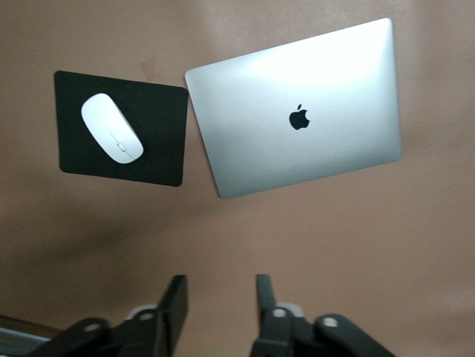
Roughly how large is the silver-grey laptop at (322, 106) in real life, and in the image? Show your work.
Actual size ≈ 30.3 cm
Edge pixels: (202, 138), (396, 87)
Apparent size = sqrt((396 - 202)^2 + (138 - 87)^2) = 201 px
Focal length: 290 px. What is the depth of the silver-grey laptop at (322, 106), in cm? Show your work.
Depth = focal length * actual size / apparent size = 290 * 30.3 / 201 = 43.7 cm
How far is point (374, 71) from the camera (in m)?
0.419
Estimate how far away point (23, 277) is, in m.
0.555
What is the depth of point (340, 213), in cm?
50.2
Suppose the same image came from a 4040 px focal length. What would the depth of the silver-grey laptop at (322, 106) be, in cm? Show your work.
Depth = focal length * actual size / apparent size = 4040 * 30.3 / 201 = 609.0 cm
